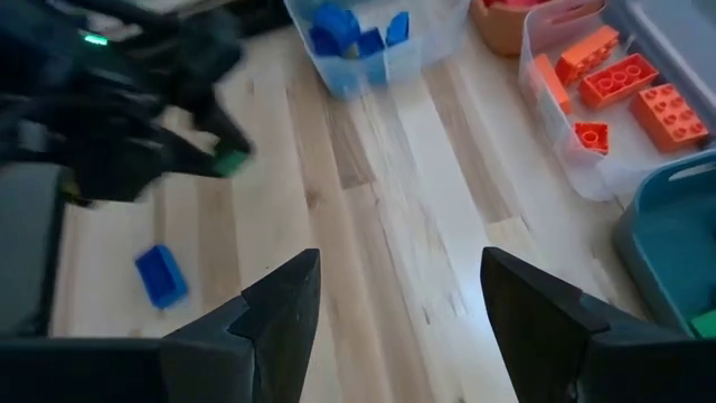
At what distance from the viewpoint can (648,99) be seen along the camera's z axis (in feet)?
1.192

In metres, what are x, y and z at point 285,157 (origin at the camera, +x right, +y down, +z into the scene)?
(-0.094, -0.057, 0.444)

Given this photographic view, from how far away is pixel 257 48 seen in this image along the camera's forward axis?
52.9cm

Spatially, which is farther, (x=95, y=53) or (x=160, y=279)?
(x=160, y=279)

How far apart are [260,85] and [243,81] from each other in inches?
1.17

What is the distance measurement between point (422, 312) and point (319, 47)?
13.59 inches

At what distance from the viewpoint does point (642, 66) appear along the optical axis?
38.1cm

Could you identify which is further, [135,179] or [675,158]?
[675,158]

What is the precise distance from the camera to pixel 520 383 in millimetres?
82

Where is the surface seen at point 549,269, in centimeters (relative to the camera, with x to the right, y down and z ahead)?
(17.7, 6.2, 34.1)

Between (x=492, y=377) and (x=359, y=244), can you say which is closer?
(x=492, y=377)

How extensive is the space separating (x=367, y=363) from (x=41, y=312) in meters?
0.388

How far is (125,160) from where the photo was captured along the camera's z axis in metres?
0.219

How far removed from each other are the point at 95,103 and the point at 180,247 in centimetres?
24.1

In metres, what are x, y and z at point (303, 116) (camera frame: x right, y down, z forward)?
(-0.075, -0.111, 0.464)

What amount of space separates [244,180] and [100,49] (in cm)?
22.8

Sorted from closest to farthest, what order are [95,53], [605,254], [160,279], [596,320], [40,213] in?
[596,320], [95,53], [605,254], [160,279], [40,213]

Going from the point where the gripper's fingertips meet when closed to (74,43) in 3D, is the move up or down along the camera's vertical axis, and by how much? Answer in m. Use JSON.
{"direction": "up", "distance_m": 0.113}

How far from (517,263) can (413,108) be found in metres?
0.374

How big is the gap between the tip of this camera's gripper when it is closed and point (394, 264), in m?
0.264

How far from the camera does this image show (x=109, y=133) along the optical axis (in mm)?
211

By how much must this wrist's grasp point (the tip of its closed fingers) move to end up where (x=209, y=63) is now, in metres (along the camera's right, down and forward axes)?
(-0.113, -0.113, 0.133)

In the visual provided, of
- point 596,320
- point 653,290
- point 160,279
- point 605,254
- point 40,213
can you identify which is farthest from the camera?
point 40,213

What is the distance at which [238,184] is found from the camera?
17.39 inches

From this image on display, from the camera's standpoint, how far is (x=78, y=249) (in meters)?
0.447

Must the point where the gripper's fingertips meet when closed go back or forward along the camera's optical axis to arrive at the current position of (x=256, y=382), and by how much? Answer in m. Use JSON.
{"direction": "back", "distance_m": 0.046}

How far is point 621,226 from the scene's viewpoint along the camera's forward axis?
1.027 ft
